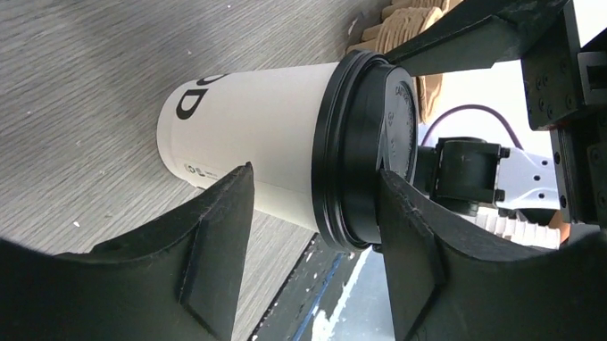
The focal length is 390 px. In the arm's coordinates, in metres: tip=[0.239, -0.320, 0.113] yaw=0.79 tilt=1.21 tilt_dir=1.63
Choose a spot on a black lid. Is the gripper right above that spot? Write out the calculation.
Black lid: at (365, 133)
Going straight down, the gripper lands at: (312, 175)
Offset right in the picture: about 0.002 m
Offset up in the picture: about 0.018 m
Picture right, in the arm's axes = (cos(yaw), sin(yaw)) = (cos(0.79), sin(0.79)) = (0.704, 0.710)
Picture up, in the arm's axes = (-sin(yaw), cos(yaw)) = (-0.710, 0.704)
Move = offset right * picture right + offset up * picture up = 0.002 * (0.704, 0.710) + 0.018 * (-0.710, 0.704) = (-0.011, 0.014) m
New position = tip + move = (0.239, -0.320) + (-0.011, 0.014) = (0.228, -0.306) m
Distance to move = sqrt((-0.011)^2 + 0.014^2) = 0.018 m
Lined up (within 0.02 m)? 0.018 < 0.02, so yes
